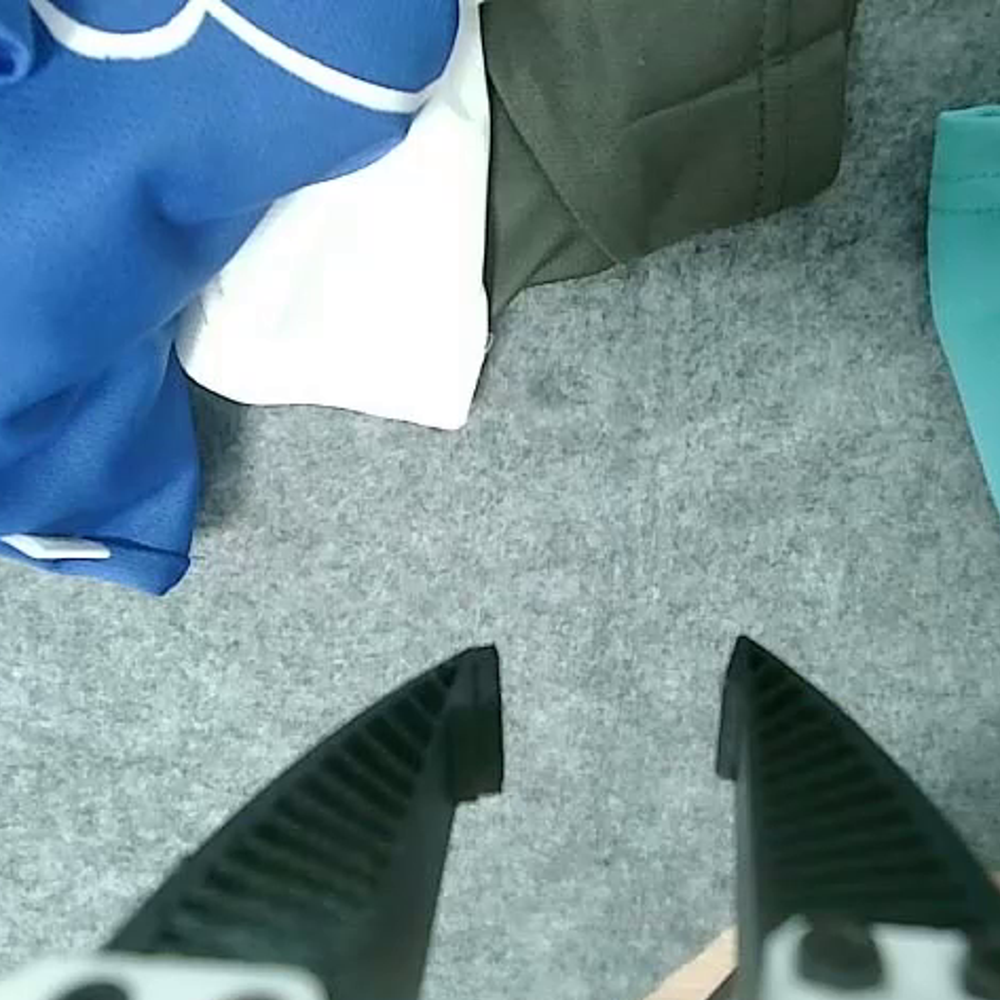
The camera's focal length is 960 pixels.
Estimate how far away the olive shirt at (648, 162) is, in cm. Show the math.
Real size ≈ 6.4 cm
Opposite edges: (491, 162), (838, 162)
Size in pixels = 838 - 491 = 347 px
Depth = focal length * real size / size in pixels = 960 * 6.4 / 347 = 17.7 cm
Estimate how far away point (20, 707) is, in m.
0.22
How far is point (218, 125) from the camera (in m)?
0.14
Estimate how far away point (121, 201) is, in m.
0.14
